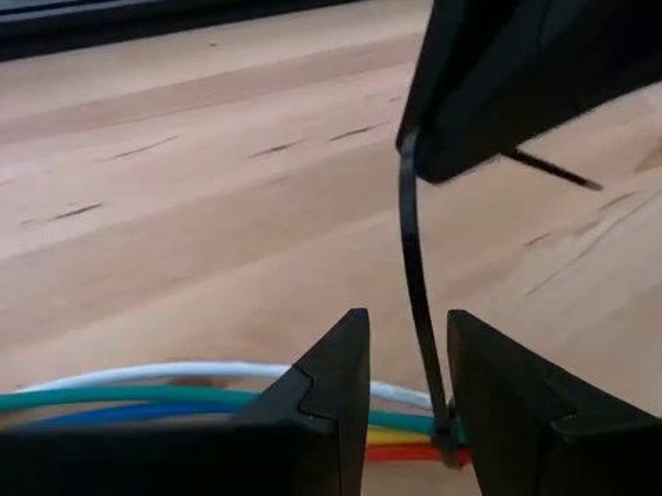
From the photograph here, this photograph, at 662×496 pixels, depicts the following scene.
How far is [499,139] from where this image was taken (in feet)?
0.30

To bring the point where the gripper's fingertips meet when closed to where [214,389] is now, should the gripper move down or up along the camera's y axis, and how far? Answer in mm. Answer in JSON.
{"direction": "down", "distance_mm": 27}

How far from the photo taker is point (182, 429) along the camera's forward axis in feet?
0.12

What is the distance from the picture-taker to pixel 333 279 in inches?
7.22

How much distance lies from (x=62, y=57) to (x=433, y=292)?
0.810ft

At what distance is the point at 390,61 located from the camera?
28.2cm

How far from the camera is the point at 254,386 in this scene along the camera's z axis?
156 mm

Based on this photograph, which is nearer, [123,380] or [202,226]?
[123,380]

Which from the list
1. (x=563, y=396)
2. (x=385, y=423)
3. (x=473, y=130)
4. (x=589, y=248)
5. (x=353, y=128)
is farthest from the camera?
(x=353, y=128)

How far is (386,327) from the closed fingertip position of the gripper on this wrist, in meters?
0.06

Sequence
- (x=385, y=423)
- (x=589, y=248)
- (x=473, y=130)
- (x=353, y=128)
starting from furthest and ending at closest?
(x=353, y=128) → (x=589, y=248) → (x=385, y=423) → (x=473, y=130)

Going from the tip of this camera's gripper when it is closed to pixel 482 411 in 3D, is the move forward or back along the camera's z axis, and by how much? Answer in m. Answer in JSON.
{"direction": "back", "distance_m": 0.029}

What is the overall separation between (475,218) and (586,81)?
127mm

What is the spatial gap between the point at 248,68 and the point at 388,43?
3.71 inches

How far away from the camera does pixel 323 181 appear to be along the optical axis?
8.53 inches

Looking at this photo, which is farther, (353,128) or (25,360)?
(353,128)

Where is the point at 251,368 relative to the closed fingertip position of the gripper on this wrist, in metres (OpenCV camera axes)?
(-0.047, 0.022, 0.050)

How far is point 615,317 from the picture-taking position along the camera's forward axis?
176 mm

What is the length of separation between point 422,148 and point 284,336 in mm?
96

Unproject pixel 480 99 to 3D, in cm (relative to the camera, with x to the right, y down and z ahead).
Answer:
(2.9, -2.9, 8.5)

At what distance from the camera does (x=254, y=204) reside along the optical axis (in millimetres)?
206

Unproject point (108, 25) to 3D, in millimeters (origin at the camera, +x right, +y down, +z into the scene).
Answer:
(-131, -132, 277)

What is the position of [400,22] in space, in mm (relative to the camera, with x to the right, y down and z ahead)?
(50, -160, 313)

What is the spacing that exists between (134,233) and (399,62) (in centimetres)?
18.9

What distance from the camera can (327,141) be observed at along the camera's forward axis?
234mm

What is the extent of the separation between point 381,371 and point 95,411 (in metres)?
0.10
